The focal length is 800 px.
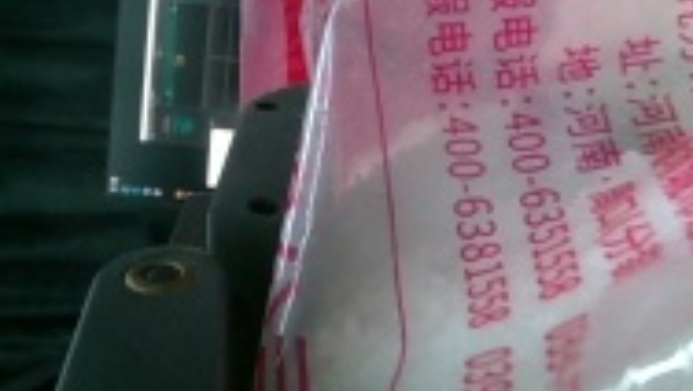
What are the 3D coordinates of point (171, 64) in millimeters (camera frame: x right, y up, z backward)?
(-383, 288, -1752)

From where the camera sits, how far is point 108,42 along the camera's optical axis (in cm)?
200.8

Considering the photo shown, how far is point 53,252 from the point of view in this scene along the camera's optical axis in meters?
2.10

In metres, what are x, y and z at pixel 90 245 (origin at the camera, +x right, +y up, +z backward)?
(-0.660, -0.126, -2.091)

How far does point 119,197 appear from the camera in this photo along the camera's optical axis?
1.85m

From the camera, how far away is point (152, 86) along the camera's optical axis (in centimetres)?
176.5

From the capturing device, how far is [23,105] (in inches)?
80.13

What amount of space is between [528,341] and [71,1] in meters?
2.10

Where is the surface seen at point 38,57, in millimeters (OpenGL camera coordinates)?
(-774, 350, -2015)

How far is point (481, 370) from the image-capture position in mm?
75

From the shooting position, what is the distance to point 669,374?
0.07 meters

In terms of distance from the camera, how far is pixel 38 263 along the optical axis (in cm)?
210.6

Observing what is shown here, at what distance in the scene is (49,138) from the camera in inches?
80.63
